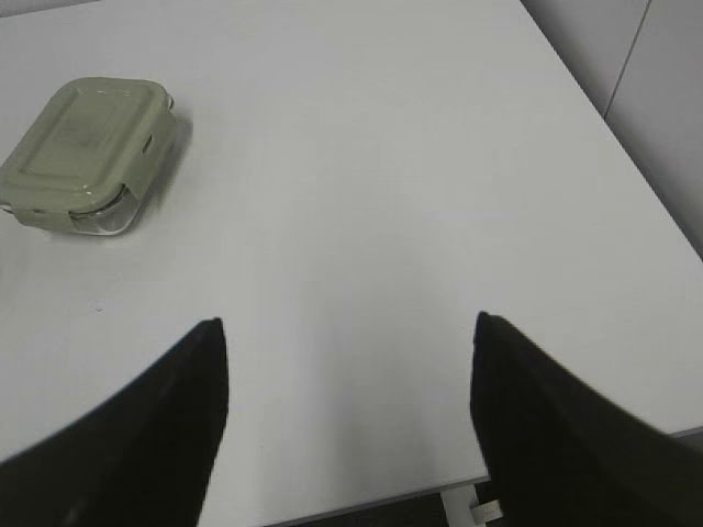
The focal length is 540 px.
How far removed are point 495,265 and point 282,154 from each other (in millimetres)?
207

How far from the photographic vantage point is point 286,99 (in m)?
0.515

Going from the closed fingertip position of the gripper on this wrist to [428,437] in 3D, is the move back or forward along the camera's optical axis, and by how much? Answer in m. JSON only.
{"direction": "forward", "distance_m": 0.204}

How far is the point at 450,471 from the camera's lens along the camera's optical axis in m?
0.314

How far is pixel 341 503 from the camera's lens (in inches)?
12.11

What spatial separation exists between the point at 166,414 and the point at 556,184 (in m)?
0.404

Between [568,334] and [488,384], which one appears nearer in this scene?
[488,384]

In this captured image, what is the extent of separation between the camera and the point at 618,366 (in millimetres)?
344

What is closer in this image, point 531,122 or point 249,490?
point 249,490

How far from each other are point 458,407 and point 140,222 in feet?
0.932

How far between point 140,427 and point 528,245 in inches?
14.25

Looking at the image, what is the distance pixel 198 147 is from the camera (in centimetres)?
48.4

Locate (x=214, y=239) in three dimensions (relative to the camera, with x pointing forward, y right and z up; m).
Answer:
(0.422, -0.109, 0.003)

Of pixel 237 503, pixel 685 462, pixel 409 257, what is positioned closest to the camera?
pixel 685 462

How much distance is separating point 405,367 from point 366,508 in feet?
0.284

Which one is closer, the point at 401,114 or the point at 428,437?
the point at 428,437

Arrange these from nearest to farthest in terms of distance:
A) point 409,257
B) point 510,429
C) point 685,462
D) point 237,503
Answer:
point 685,462, point 510,429, point 237,503, point 409,257

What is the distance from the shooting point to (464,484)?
0.311 m

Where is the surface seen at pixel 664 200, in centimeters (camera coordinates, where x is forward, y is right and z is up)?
(44.8, 25.5, 3.5)

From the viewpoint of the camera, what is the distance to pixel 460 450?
320 millimetres

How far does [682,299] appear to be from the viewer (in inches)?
14.48

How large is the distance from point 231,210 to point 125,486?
0.381 meters

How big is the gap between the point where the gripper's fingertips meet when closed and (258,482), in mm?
233

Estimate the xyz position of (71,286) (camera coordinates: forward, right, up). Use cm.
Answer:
(40.4, -21.0, -3.2)

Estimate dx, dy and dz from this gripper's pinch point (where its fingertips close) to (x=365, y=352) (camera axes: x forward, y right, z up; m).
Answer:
(0.238, 0.008, -0.048)

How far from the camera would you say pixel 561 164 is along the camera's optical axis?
1.460 feet

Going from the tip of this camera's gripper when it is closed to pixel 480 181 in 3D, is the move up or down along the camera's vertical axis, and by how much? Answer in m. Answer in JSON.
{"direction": "up", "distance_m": 0.076}
